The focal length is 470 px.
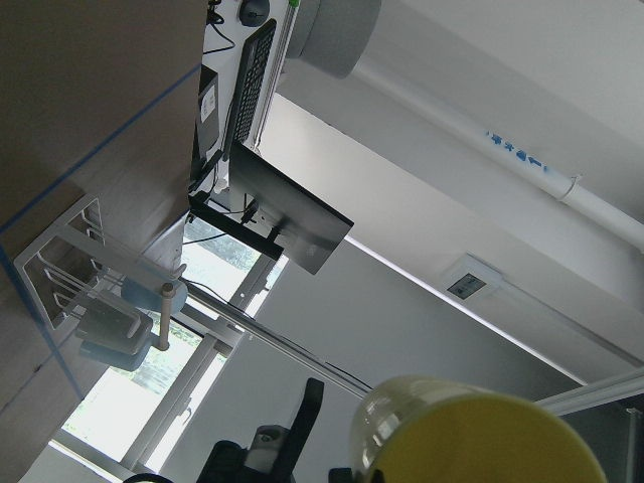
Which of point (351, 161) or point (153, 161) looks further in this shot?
point (351, 161)

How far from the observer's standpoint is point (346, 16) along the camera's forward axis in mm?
1949

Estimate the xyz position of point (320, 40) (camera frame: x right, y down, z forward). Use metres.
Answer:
(-0.009, -0.899, 2.066)

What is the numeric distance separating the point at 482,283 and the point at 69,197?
235.2 centimetres

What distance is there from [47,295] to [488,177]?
7.319 feet

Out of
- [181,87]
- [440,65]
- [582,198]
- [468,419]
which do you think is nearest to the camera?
[468,419]

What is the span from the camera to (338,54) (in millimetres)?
2081

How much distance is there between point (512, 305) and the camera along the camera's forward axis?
2.693 metres

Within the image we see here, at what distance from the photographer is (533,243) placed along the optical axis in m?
2.363

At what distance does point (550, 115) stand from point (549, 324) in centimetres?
116.8

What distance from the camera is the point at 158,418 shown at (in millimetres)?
2440

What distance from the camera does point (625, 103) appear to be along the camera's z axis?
2336 mm

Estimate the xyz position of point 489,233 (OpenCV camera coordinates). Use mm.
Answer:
(861, -53, 2415)

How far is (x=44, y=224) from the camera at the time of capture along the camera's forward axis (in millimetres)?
580

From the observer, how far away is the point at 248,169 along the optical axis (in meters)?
1.051

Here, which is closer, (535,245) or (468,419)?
(468,419)

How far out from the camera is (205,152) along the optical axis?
1097 mm

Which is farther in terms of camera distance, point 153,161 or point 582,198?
point 582,198

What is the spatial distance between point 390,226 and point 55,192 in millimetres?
2263

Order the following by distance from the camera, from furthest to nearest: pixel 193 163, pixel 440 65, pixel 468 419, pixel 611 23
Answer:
pixel 440 65 > pixel 611 23 > pixel 193 163 > pixel 468 419

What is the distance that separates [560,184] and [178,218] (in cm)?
206.1

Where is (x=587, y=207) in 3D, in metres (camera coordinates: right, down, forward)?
(1.370, -0.189, 2.419)

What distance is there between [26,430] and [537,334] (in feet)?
8.714
